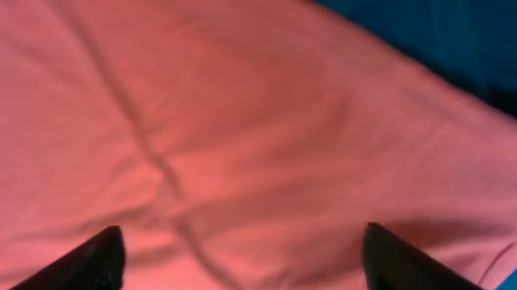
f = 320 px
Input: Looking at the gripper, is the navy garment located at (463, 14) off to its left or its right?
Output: right
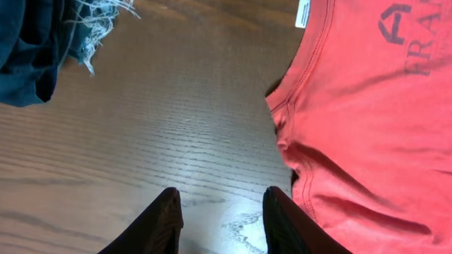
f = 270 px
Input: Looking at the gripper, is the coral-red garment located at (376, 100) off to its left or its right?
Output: right
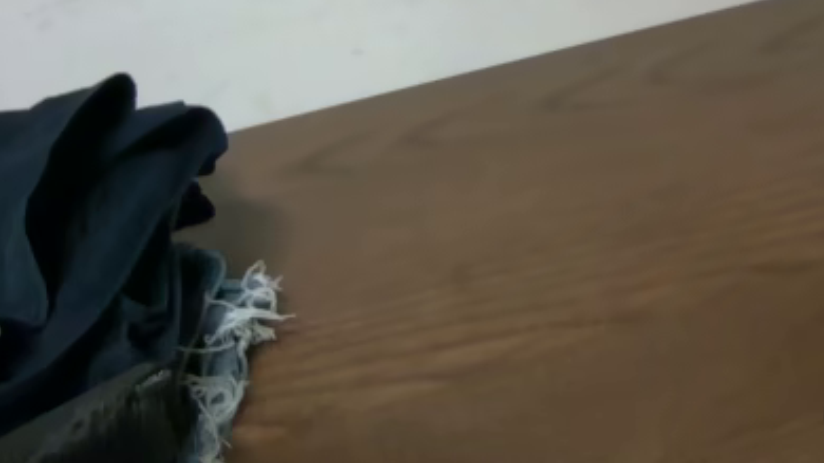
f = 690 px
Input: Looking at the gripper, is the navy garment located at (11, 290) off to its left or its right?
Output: left
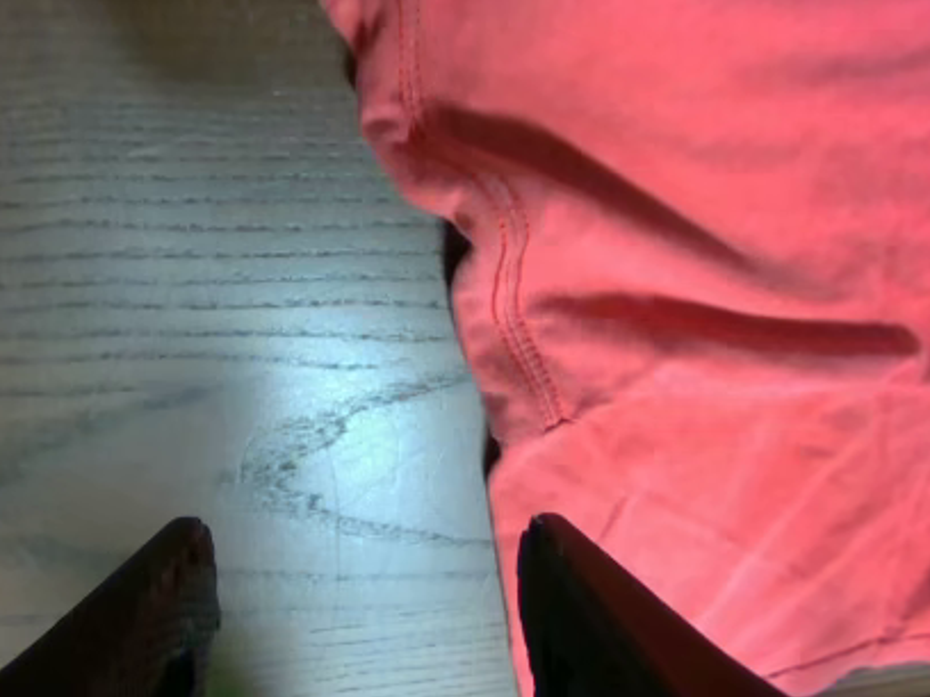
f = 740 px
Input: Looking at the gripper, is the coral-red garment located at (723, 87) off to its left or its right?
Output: right
